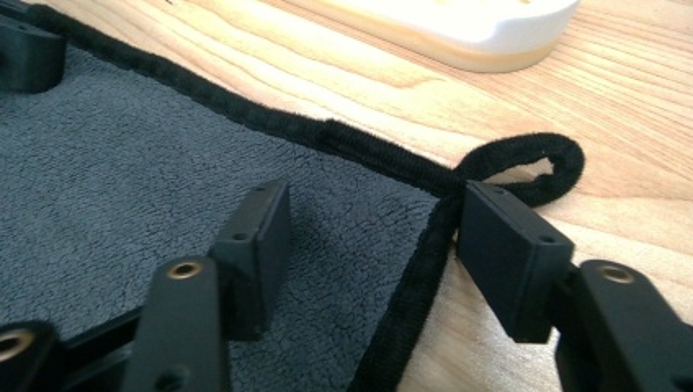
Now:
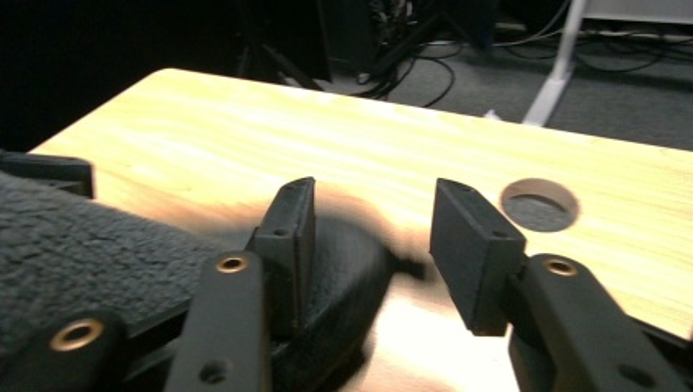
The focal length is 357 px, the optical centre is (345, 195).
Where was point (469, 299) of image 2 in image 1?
on the gripper
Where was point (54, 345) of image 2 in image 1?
on the gripper
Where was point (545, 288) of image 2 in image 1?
on the gripper
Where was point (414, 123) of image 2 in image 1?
out of view
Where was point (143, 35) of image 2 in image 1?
out of view
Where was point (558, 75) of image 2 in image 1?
out of view
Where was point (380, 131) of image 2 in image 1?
out of view
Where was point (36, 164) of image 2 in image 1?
moved
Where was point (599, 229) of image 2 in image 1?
out of view
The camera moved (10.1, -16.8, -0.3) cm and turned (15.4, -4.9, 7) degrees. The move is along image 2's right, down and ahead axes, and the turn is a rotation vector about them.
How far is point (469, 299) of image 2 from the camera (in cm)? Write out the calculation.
Match in image 1: it moves with the camera, so can't triangulate
Depth ≈ 8.0 cm
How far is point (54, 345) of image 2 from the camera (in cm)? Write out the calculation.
Match in image 1: it moves with the camera, so can't triangulate
Depth ≈ 5.1 cm
